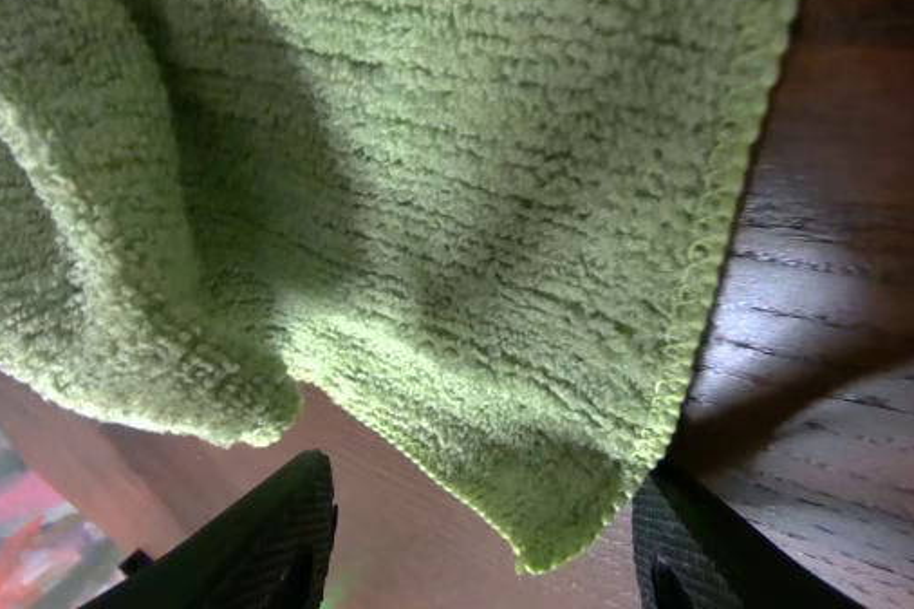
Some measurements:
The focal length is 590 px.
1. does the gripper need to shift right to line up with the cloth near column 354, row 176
nope
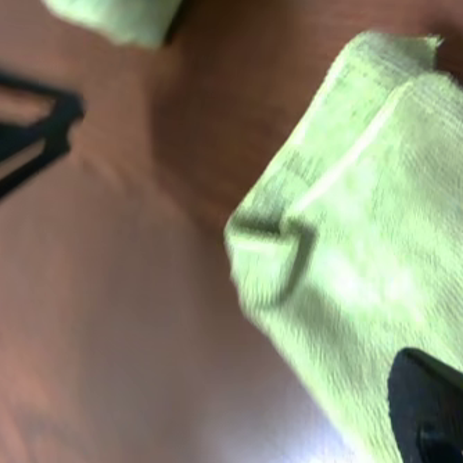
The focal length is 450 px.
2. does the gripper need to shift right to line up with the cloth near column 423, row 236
yep
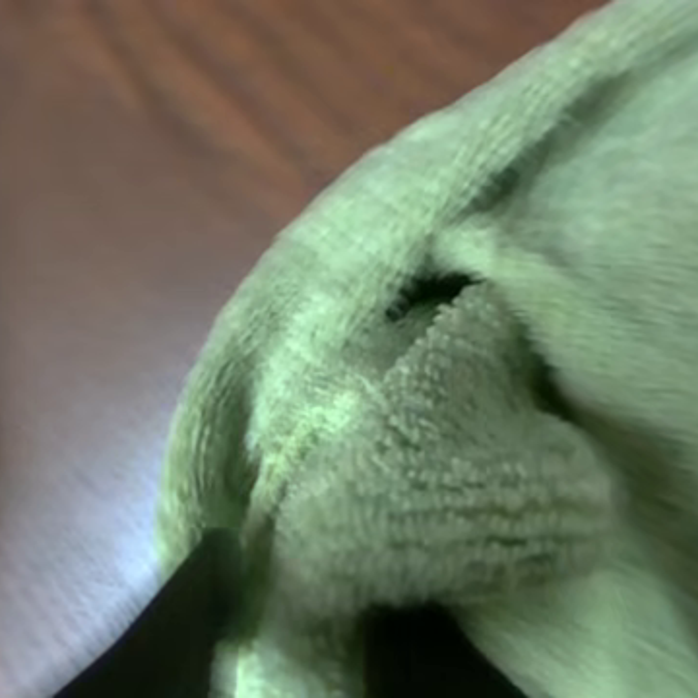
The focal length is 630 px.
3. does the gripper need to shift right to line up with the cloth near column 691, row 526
yep
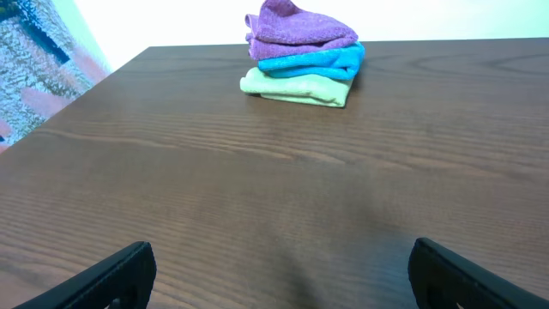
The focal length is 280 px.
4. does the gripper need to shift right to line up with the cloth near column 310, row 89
yep
